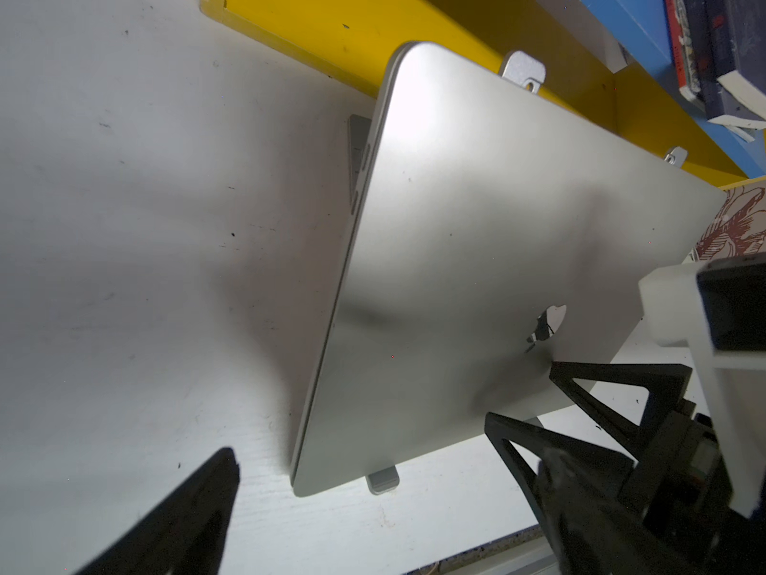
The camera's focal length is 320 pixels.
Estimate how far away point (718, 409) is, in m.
0.104
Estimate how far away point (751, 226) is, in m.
0.588
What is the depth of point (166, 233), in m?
0.176
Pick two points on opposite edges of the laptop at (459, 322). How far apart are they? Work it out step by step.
Real size ~ 20.8 cm
Endpoints: (385, 469), (567, 110)
Size in pixels = sqrt((567 - 385)**2 + (469 - 110)**2) = 402 px
